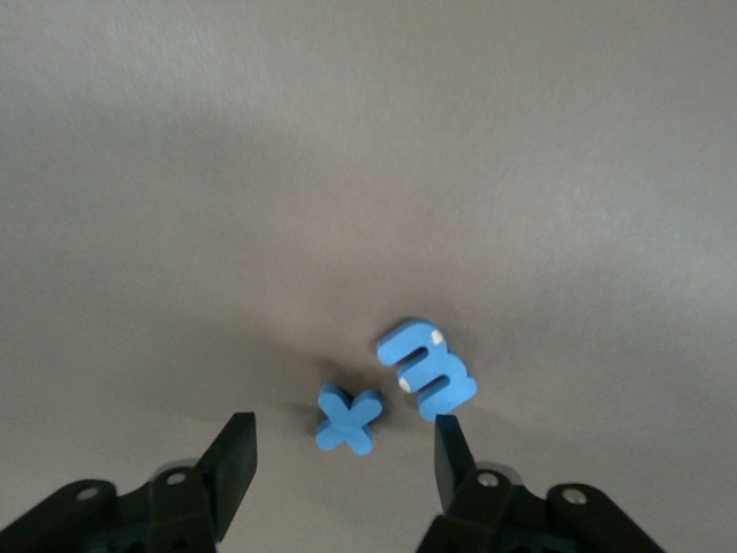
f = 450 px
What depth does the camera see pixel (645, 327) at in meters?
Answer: 0.169
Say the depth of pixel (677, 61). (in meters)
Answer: 0.149
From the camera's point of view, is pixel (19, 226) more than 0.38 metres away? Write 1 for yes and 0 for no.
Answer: 0
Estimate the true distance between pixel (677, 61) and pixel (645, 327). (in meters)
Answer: 0.094
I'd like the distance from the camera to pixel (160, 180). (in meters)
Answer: 0.159
